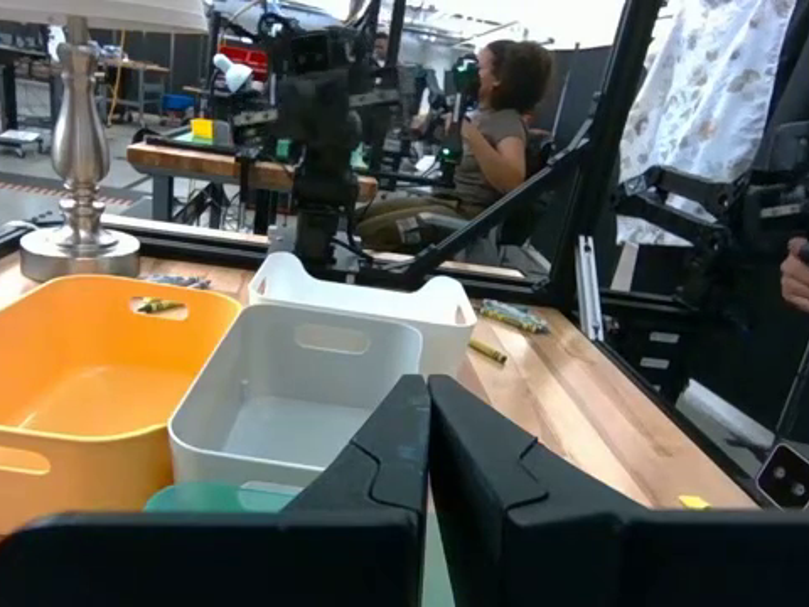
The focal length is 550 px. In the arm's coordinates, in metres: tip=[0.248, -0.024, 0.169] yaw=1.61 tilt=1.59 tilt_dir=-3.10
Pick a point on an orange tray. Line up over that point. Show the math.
Orange tray: at (90, 363)
Going straight down, the gripper lands: below the picture
Error right in the picture: about -0.223 m
Error up in the picture: about 0.303 m
Picture right, in the arm's axes = (cos(yaw), sin(yaw)) = (cos(1.61), sin(1.61)) = (-0.039, 0.999)
Picture up, in the arm's axes = (-sin(yaw), cos(yaw)) = (-0.999, -0.039)
Move = error right * picture right + error up * picture up = -0.223 * (-0.039, 0.999) + 0.303 * (-0.999, -0.039) = (-0.294, -0.235) m
New position = tip + move = (0.248, -0.024) + (-0.294, -0.235) = (-0.046, -0.259) m
Distance to move = sqrt((-0.294)^2 + (-0.235)^2) = 0.376 m
Lined up before moving (within 0.02 m)? 0.376 >= 0.02, so no
